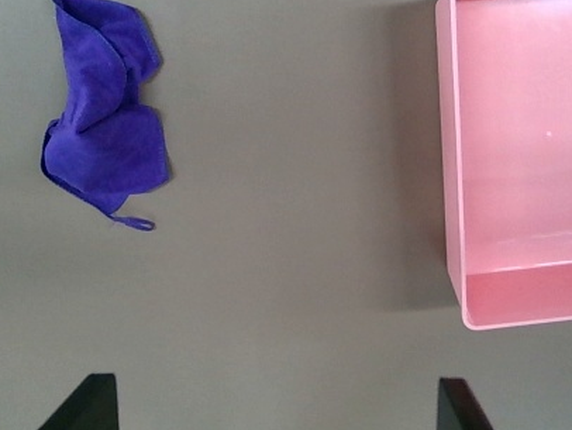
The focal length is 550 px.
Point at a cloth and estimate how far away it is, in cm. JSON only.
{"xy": [102, 112], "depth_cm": 49.9}
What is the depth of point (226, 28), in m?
0.54
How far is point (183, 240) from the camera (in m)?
0.60
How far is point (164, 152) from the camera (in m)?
0.57
